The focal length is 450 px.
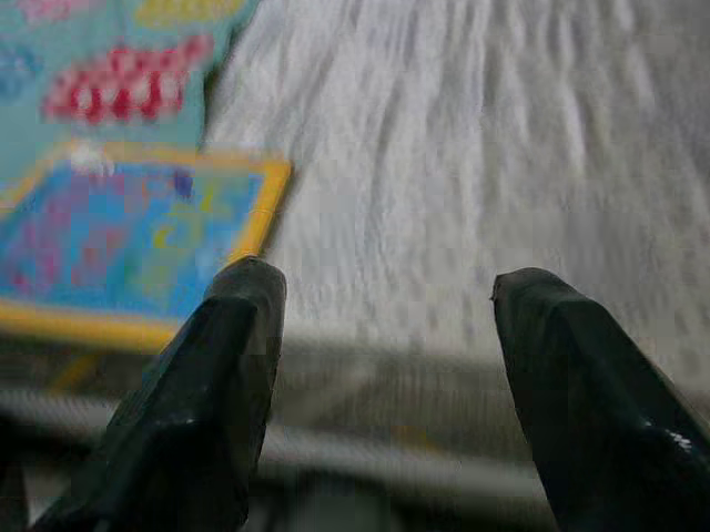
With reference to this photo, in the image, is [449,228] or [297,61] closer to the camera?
[449,228]

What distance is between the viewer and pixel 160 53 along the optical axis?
1.456 feet

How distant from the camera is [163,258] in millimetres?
270

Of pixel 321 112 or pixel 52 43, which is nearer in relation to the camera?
pixel 321 112

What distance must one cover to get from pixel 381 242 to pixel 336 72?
205mm

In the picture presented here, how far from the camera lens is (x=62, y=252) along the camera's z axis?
0.275m

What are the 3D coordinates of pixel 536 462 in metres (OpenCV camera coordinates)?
(0.033, 0.036, 0.083)

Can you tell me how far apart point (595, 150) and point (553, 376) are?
0.982 ft

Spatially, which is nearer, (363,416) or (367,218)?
(363,416)

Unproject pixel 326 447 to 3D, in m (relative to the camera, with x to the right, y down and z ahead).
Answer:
(-0.016, 0.106, 0.261)

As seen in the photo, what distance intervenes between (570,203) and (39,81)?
473 mm

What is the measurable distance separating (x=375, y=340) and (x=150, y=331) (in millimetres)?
118

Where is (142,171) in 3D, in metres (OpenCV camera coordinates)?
(-0.151, -0.066, 0.325)

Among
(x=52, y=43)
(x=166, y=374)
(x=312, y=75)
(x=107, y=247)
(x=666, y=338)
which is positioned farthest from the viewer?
(x=52, y=43)

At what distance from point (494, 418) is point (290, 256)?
14.5 centimetres

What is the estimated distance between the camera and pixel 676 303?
9.46 inches

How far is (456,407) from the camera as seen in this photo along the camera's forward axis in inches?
9.03

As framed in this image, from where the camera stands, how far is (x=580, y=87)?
369 mm

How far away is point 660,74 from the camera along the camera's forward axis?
14.65 inches

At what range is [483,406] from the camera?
226 mm

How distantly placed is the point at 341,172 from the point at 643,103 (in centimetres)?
24.2

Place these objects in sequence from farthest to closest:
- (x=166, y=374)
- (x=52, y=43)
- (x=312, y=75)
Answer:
(x=52, y=43) > (x=312, y=75) > (x=166, y=374)

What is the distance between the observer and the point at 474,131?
0.341 metres
